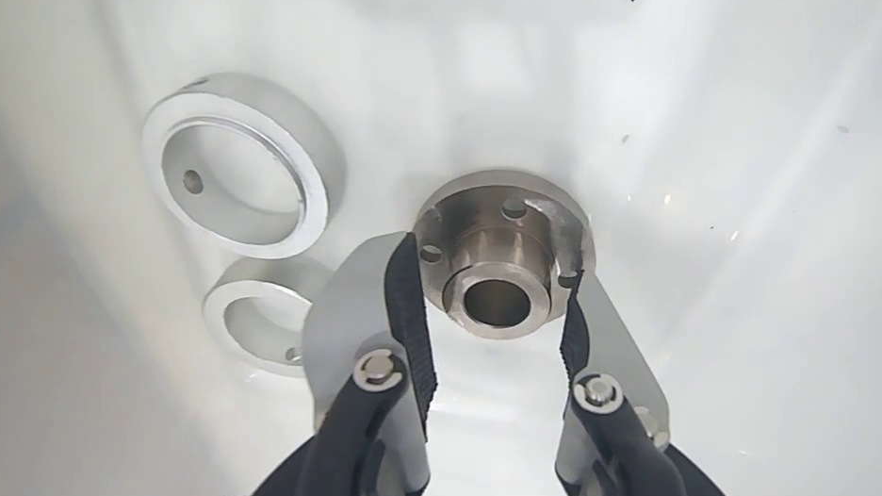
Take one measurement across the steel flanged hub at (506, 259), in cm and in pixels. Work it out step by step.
Physical span ≈ 5.0 cm
Endpoints: (493, 171), (518, 338)
Apparent span = √((518 - 493)² + (338 - 171)²) = 169 px
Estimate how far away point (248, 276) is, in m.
0.139
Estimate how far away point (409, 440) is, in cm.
8.8
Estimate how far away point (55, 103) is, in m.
0.120
